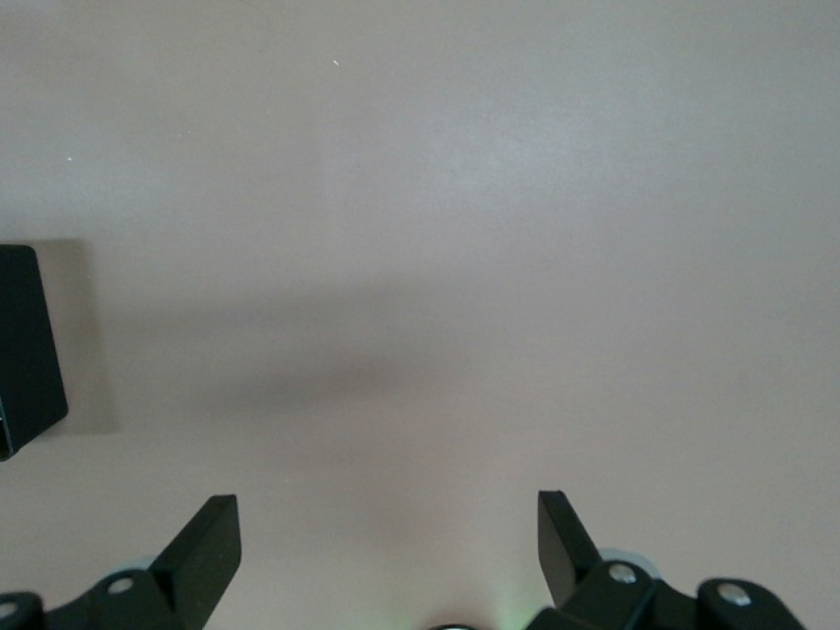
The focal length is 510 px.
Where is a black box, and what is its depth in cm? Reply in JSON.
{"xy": [33, 400], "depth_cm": 58.9}
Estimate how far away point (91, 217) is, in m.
0.606
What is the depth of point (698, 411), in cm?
62.8
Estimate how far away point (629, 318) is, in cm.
60.7
